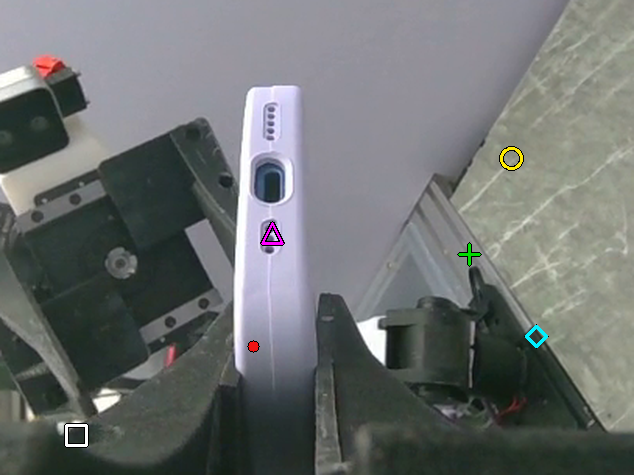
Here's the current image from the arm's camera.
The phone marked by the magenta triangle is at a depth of 10.9 cm.
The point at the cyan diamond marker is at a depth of 66.0 cm.
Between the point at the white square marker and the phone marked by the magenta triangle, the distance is 4.7 cm.
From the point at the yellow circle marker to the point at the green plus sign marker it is 11.9 cm.
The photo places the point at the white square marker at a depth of 7.0 cm.
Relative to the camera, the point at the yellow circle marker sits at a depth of 75.6 cm.
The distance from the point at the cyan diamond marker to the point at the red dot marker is 60.7 cm.
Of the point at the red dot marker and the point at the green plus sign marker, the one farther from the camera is the point at the green plus sign marker.
